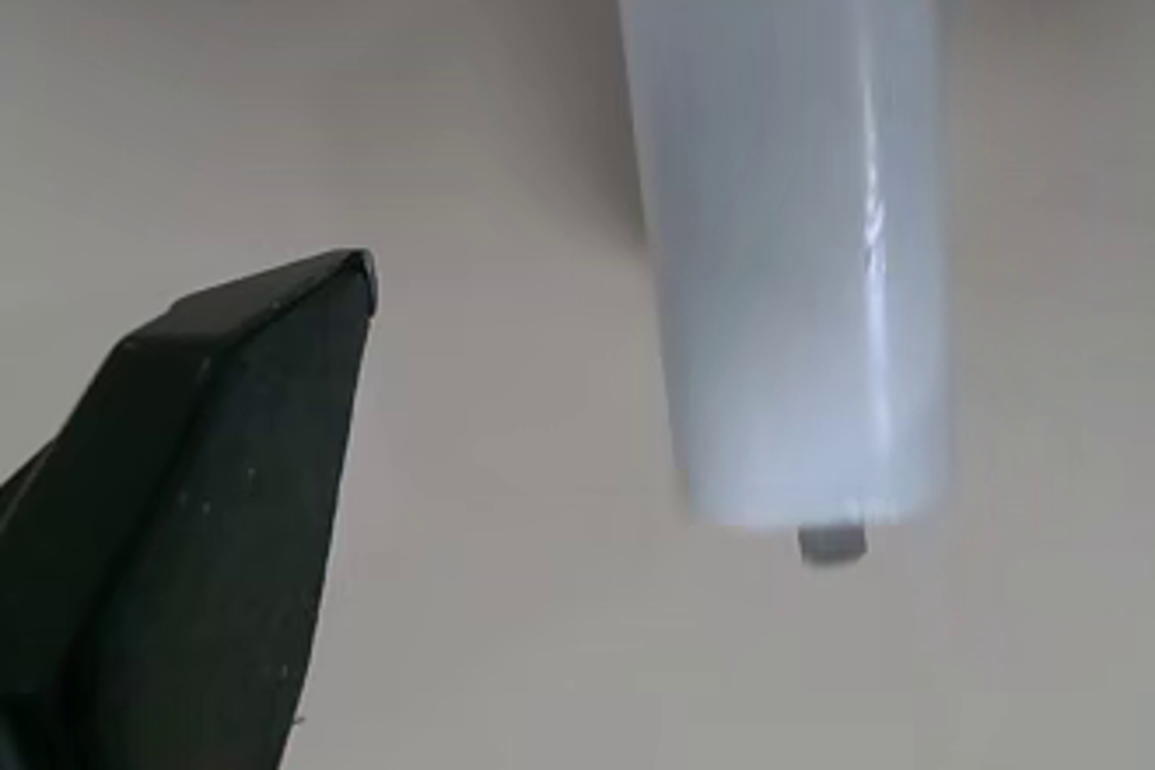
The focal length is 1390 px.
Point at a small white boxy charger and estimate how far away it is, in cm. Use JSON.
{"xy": [782, 194], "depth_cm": 10.1}
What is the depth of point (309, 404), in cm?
9.2
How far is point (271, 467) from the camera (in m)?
0.08
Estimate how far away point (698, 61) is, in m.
0.10
